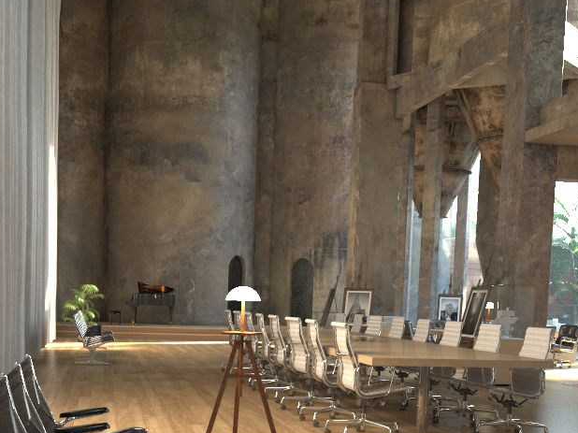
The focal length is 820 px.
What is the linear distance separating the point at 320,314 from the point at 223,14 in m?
9.82

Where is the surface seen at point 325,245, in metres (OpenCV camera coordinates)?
(1.17, 0.95, 27.11)

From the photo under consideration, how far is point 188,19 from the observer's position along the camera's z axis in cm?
2655

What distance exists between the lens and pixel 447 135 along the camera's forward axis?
73.8 feet

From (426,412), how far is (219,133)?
1990 cm

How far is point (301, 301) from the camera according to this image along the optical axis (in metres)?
27.4

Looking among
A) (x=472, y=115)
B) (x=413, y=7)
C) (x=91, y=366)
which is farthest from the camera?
(x=413, y=7)

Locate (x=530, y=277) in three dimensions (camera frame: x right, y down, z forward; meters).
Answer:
(3.96, 1.00, 13.69)

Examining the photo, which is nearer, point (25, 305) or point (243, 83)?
point (25, 305)

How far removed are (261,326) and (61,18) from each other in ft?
59.6

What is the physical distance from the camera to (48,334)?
17741 millimetres

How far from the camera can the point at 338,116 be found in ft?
90.2

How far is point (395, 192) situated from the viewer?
20.7 meters

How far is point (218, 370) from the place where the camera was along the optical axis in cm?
1342

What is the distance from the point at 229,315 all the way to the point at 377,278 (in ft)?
26.1

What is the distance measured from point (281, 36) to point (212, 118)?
14.2ft

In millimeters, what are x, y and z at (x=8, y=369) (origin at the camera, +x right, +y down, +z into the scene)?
(-3481, 1872, 9930)

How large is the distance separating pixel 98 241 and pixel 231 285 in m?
4.51

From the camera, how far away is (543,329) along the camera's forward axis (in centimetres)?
750

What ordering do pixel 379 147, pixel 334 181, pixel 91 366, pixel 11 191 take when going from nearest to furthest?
pixel 11 191, pixel 91 366, pixel 379 147, pixel 334 181

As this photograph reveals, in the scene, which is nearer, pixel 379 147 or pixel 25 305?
pixel 25 305

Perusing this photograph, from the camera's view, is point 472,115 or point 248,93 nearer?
point 472,115

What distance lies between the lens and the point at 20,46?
38.3 ft
